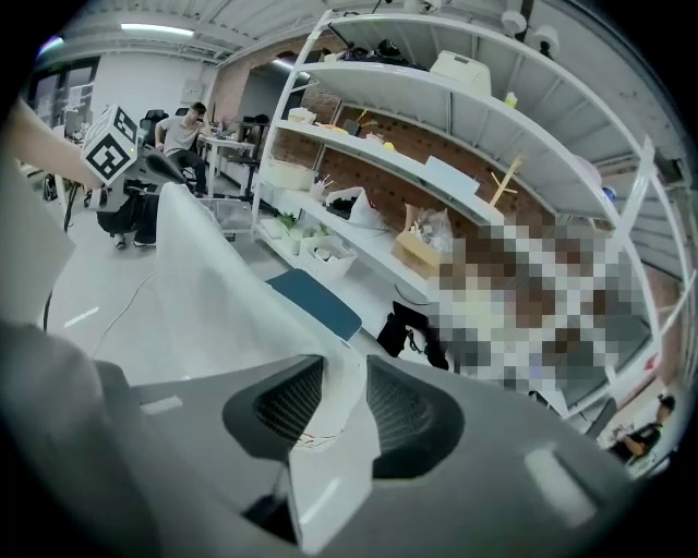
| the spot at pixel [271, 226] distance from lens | 1264 millimetres |
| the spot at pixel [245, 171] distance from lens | 1961 millimetres |
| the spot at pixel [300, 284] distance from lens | 668 millimetres |
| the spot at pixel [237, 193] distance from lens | 2070 millimetres |
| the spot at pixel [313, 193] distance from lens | 974 millimetres |
